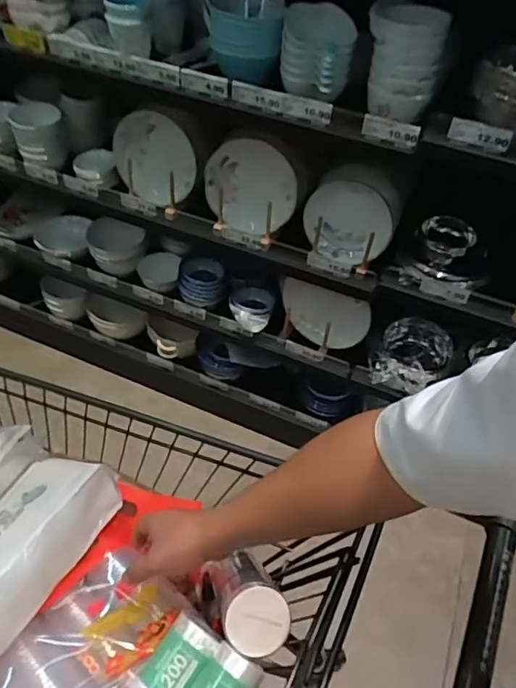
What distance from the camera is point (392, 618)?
4.325 feet

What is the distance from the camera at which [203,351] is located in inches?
58.61

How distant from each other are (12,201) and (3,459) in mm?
1030

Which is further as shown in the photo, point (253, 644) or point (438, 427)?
point (253, 644)

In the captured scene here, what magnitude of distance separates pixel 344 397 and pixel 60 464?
0.810 m

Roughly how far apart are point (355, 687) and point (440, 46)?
4.456ft

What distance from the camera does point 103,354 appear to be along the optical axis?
1698 millimetres

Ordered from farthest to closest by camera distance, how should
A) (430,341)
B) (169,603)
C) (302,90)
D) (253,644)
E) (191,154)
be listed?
1. (430,341)
2. (191,154)
3. (302,90)
4. (169,603)
5. (253,644)

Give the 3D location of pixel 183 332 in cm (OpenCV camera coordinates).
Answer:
(-20.3, -3.3, 147.0)

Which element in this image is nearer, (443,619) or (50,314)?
(443,619)

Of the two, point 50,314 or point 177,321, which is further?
point 50,314

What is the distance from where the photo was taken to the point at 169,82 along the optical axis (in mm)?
966

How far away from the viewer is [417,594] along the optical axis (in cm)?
132.6

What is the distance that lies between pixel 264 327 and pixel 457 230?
0.493 m

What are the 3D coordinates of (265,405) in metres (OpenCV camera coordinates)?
(0.022, 0.179, 1.549)

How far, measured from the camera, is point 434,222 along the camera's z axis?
107.4 cm

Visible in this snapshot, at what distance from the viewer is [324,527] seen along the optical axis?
18.99 inches

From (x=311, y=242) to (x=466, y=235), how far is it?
307mm

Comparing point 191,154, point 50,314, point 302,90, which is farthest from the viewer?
point 50,314

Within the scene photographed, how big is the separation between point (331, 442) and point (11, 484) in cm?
48.5

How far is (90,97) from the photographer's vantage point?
1.213m

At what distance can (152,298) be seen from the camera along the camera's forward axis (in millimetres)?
1429

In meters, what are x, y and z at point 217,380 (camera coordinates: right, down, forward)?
(-0.119, 0.107, 1.566)
